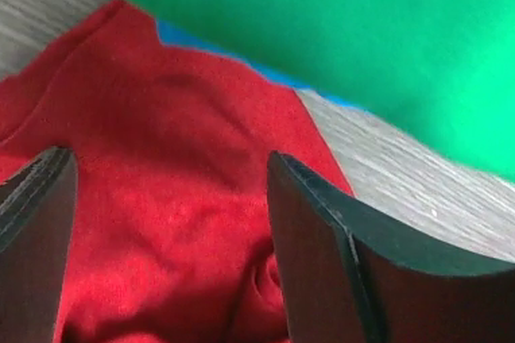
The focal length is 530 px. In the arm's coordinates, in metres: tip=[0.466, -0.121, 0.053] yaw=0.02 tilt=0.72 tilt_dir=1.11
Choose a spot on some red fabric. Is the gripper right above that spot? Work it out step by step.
Red fabric: pixel (170, 332)
Spot straight below the gripper: (136, 133)
Error right in the picture: about 0.011 m
Error up in the picture: about -0.080 m
Picture right, in the arm's axes = (cos(yaw), sin(yaw)) = (cos(0.02), sin(0.02)) = (1.000, 0.020)
Picture up, in the arm's axes = (-sin(yaw), cos(yaw)) = (-0.020, 1.000)
Move = error right * picture right + error up * picture up = 0.011 * (1.000, 0.020) + (-0.080) * (-0.020, 1.000) = (0.013, -0.080) m
New position = tip + move = (0.466, -0.121) + (0.013, -0.080) = (0.479, -0.201) m
Length of the move = sqrt(0.013^2 + (-0.080)^2) = 0.081 m
Lined up (within 0.02 m)? 0.081 >= 0.02, so no
